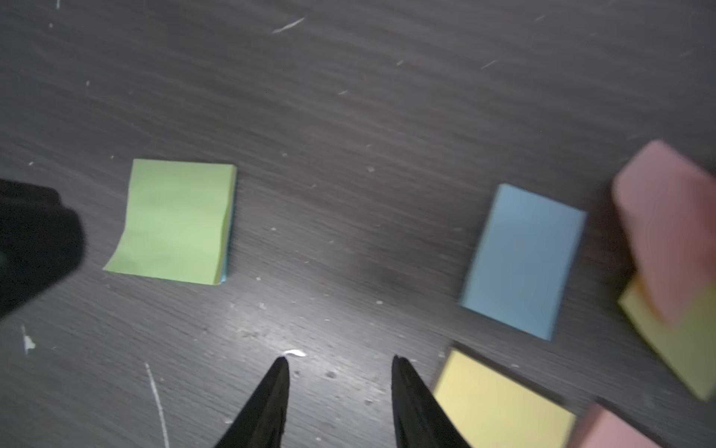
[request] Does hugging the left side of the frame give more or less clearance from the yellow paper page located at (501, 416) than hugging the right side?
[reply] more
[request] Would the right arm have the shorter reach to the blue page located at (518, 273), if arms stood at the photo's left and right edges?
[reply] yes
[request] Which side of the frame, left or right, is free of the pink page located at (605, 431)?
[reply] left
